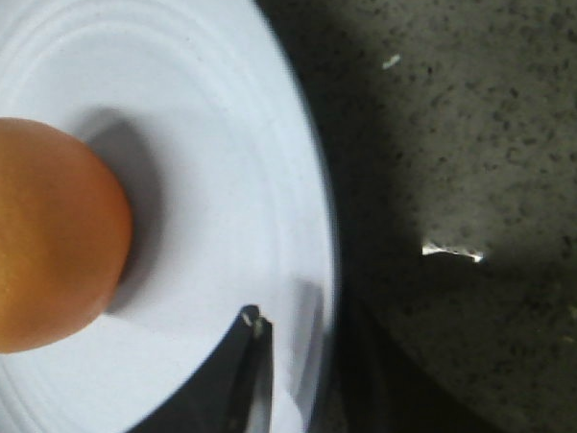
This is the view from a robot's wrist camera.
1. Distance of the spot at <44, 294> from the lens?
(A) 12.7 centimetres (B) 8.9 centimetres
A
2. What's the range from the camera to the spot at <491, 291>?
(A) 20.0 centimetres (B) 11.7 centimetres
B
3. Give the 3D distance separating the spot at <220, 336> and the spot at <44, 294>.
(A) 9.8 centimetres (B) 5.2 centimetres
B
4. At what distance from the camera does the spot at <14, 44> appear?
(A) 18.5 centimetres (B) 29.3 centimetres
A
5. Can you tell how far the spot at <52, 211> is from the camera?
(A) 8.2 centimetres (B) 12.7 centimetres
B
6. distance camera the spot at <169, 121>
(A) 15.5 centimetres (B) 26.5 centimetres
A
